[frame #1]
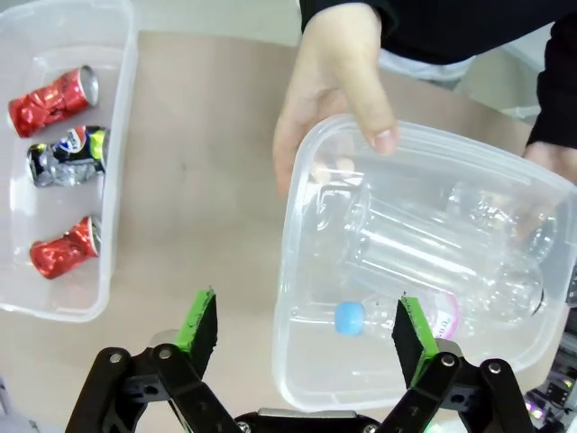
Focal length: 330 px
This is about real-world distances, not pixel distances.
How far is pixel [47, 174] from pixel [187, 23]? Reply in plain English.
The straight-line distance between pixel [47, 174] and pixel [187, 23] is 950 mm.

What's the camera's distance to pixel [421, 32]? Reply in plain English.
Measured from the camera, pixel [421, 32] is 363 mm away.

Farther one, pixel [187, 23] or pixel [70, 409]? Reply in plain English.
Of pixel [187, 23] and pixel [70, 409], the one sitting further away is pixel [187, 23].

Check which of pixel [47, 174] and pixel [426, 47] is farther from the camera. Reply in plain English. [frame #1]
Between pixel [47, 174] and pixel [426, 47], the greater distance from the camera belongs to pixel [426, 47].

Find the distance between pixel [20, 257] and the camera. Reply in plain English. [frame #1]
Looking through the camera, pixel [20, 257] is about 337 mm away.

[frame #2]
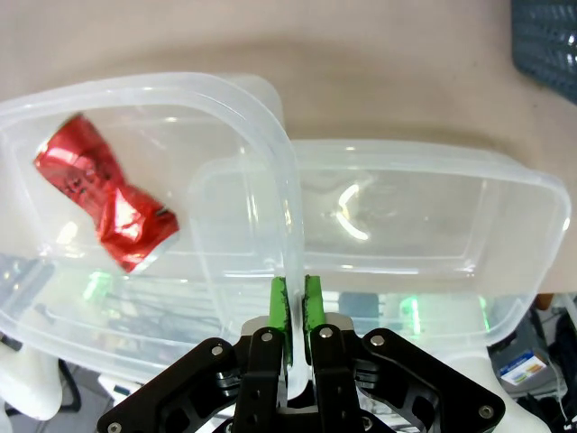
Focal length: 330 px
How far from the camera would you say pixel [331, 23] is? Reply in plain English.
Along the camera's viewing axis, pixel [331, 23] is 246 mm out.

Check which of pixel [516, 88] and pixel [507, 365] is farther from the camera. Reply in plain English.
Looking at pixel [516, 88] and pixel [507, 365], the one further back is pixel [507, 365].

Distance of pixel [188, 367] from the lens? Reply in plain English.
Pixel [188, 367] is at a depth of 91 mm.

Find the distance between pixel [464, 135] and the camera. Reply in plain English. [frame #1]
The distance between the lens and pixel [464, 135] is 452 mm.

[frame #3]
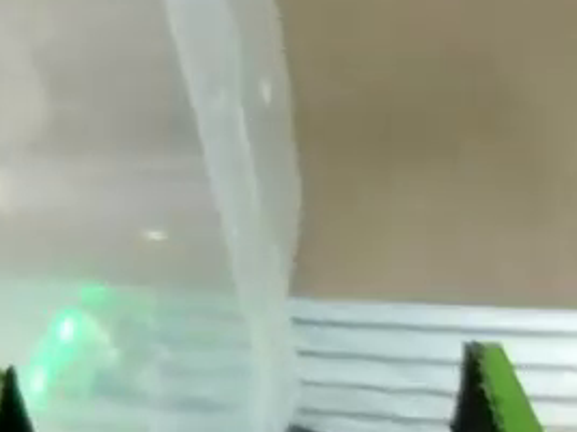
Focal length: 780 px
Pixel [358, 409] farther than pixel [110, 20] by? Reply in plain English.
The camera's distance to pixel [358, 409] is greater than its distance to pixel [110, 20] by 289 mm.

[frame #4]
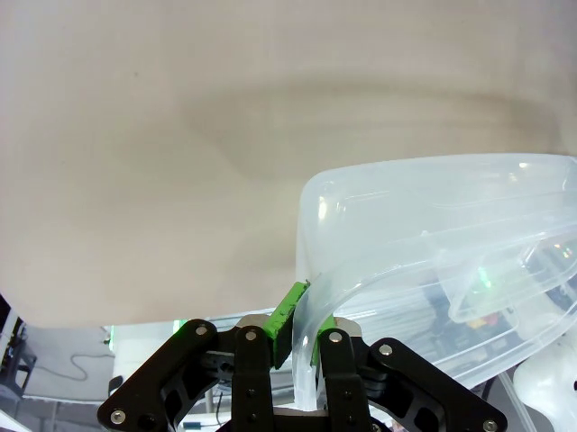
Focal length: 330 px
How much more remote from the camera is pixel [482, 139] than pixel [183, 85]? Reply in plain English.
Relative to the camera, pixel [482, 139] is deeper than pixel [183, 85] by 84 mm.

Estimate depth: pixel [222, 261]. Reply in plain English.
In camera coordinates, pixel [222, 261] has a depth of 384 mm.

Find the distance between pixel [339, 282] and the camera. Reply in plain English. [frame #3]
Seen from the camera, pixel [339, 282] lies at a depth of 302 mm.

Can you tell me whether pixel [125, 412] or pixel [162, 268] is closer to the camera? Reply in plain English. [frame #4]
The nearer to the camera, of pixel [125, 412] and pixel [162, 268], is pixel [125, 412].

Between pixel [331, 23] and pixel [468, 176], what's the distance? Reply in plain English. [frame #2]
As the crow flies, pixel [331, 23] to pixel [468, 176] is 204 mm.

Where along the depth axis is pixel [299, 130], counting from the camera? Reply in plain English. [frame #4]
Pixel [299, 130] lies at roughly 300 mm from the camera.

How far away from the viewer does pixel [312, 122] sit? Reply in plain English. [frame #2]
The depth of pixel [312, 122] is 302 mm.

